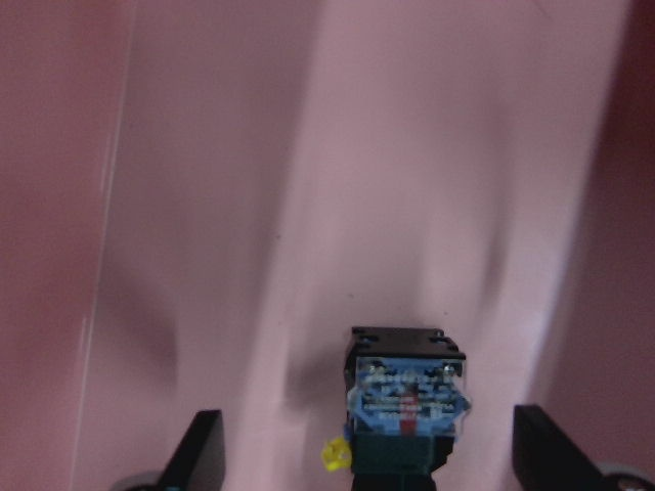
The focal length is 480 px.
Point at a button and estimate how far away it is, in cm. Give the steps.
Location: (408, 410)
Edges: (346, 408), (470, 408)
Span in pixels = 470 - 346 = 124 px
Real span: about 3.7 cm
Distance = focal length * real span / span in pixels = 480 * 3.7 / 124 = 14.3 cm
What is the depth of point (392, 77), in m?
0.156
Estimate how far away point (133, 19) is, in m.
0.151
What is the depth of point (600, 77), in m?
0.157
